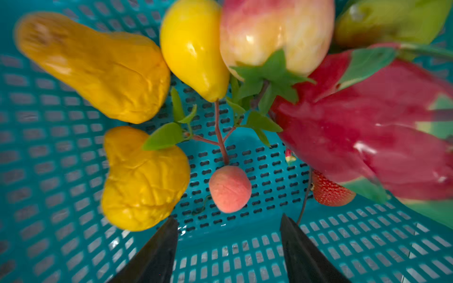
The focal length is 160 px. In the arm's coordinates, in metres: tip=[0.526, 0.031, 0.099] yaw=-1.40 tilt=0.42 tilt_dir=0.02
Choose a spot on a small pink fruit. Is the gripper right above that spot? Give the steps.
Small pink fruit: at (230, 189)
Spot straight below the gripper: (223, 198)
Error right in the image ≈ 0.005 m
Error up in the image ≈ 0.007 m
Image right, in the arm's axes = (cos(yaw), sin(yaw)) = (cos(-1.40), sin(-1.40)) = (0.170, -0.985)
Image up, in the arm's axes = (-sin(yaw), cos(yaw)) = (0.985, 0.170)
Move = error right × image right + error up × image up = 0.005 × (0.170, -0.985) + 0.007 × (0.985, 0.170) = (0.008, -0.004) m
Goal = tip + move = (0.526, 0.031) + (0.008, -0.004) = (0.534, 0.027) m
Distance to move = √(0.008² + (-0.004)²) = 0.009 m
Lined up (within 0.02 m)? 0.009 < 0.02, so yes
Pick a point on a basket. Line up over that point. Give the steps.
Basket: at (73, 171)
Spot straight below the gripper: (223, 198)
Error right in the image ≈ -0.111 m
Error up in the image ≈ 0.024 m
Image right, in the arm's axes = (cos(yaw), sin(yaw)) = (cos(-1.40), sin(-1.40)) = (0.170, -0.985)
Image up, in the arm's axes = (-sin(yaw), cos(yaw)) = (0.985, 0.170)
Move = error right × image right + error up × image up = -0.111 × (0.170, -0.985) + 0.024 × (0.985, 0.170) = (0.005, 0.113) m
Goal = tip + move = (0.526, 0.031) + (0.005, 0.113) = (0.531, 0.144) m
Distance to move = √(0.005² + 0.113²) = 0.113 m
Already lined up (within 0.02 m)? 0.113 ≥ 0.02, so no
